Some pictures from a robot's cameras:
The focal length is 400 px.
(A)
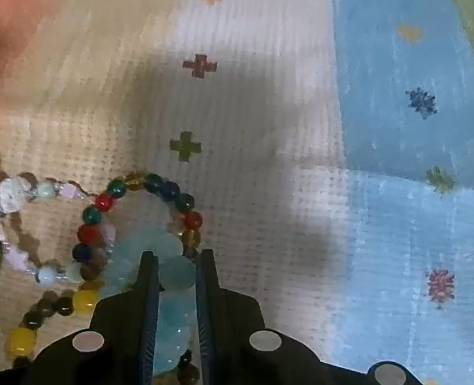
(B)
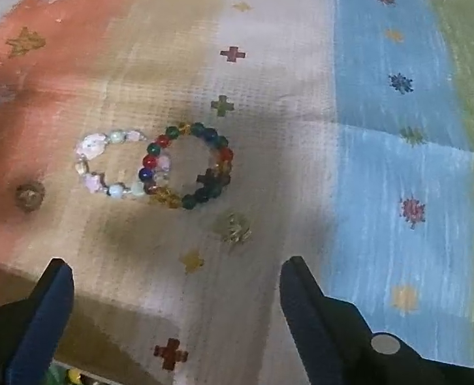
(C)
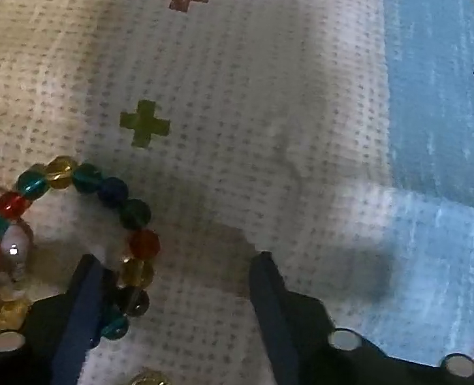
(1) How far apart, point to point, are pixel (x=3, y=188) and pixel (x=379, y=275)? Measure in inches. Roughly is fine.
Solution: 5 inches.
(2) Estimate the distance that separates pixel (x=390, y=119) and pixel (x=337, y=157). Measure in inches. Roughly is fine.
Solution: 1 inch.
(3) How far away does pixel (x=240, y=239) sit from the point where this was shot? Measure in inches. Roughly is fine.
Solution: 5 inches.
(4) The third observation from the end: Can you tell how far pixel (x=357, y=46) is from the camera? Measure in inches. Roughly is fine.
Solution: 10 inches.
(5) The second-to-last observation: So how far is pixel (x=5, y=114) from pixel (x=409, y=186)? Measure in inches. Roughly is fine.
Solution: 12 inches.
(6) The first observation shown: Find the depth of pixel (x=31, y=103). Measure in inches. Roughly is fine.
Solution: 8 inches.
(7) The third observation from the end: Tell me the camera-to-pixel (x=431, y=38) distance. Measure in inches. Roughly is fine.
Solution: 10 inches.
